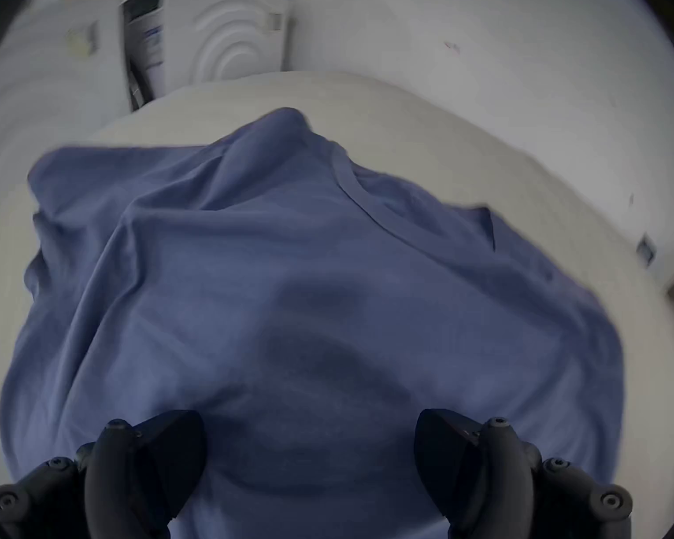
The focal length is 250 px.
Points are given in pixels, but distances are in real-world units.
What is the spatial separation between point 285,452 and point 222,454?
0.032m

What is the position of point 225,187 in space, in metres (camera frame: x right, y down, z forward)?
(-0.088, -0.068, 0.182)

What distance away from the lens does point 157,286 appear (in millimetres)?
131

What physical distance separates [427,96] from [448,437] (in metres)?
1.061

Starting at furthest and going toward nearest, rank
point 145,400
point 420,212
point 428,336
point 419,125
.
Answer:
point 419,125 → point 420,212 → point 428,336 → point 145,400

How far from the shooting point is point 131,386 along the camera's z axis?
0.094m

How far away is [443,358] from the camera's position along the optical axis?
14.1cm

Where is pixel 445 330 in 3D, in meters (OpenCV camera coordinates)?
(0.072, 0.038, 0.152)

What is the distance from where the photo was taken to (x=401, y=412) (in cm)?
11.6

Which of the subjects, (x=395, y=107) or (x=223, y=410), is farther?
(x=395, y=107)

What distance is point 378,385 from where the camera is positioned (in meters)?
0.121

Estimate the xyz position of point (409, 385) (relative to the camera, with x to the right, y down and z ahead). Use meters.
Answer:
(0.041, 0.063, 0.125)

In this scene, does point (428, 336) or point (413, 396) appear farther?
point (428, 336)

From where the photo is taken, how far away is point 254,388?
10.5 cm

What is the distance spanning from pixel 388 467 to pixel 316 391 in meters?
0.057

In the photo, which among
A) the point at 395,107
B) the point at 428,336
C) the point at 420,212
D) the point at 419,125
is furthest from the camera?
the point at 395,107

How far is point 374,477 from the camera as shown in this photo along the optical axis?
0.095m

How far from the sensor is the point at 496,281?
18.5cm

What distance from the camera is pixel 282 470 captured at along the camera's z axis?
90mm

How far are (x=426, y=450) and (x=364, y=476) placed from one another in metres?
0.033

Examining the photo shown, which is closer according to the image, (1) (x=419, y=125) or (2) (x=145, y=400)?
(2) (x=145, y=400)

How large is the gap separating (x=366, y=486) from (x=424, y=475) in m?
0.029

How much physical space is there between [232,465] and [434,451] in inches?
3.80
